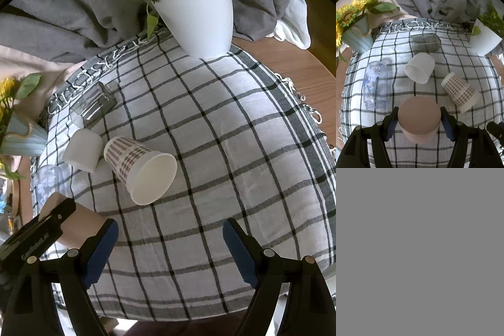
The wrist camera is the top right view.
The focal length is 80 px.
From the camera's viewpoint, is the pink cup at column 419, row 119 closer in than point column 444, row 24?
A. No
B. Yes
B
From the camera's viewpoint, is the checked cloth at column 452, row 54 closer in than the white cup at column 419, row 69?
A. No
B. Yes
A
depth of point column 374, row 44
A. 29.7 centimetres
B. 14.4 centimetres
A
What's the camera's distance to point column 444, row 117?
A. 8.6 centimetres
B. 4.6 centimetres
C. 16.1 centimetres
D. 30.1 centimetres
A
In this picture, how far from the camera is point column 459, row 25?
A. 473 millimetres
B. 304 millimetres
B
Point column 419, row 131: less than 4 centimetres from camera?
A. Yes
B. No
B
